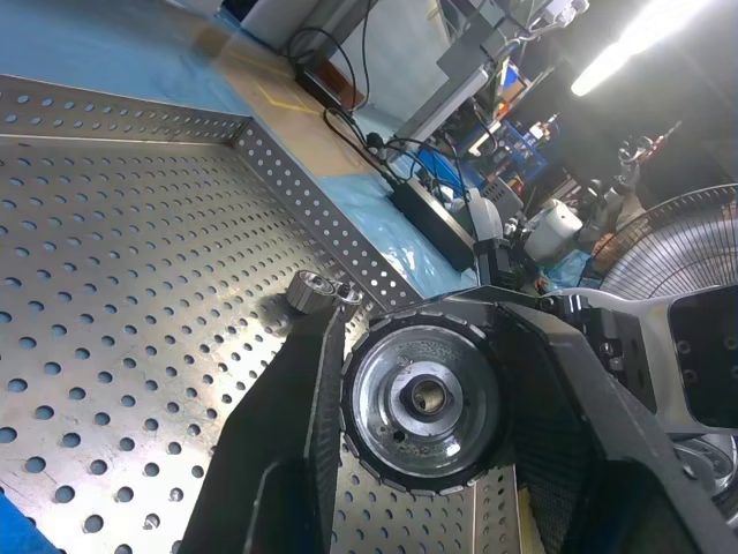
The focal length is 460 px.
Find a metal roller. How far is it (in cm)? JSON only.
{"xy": [311, 293], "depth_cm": 33.5}
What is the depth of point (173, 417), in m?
0.207
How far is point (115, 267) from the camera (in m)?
0.243
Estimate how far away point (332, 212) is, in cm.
47.7
